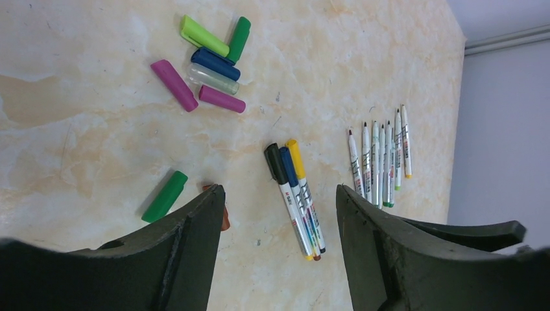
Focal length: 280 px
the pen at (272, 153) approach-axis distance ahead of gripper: 0.093 metres
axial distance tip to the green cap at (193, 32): 0.124 metres
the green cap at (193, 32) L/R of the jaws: left
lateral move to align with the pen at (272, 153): left: 0.008 metres
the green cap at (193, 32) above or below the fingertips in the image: above
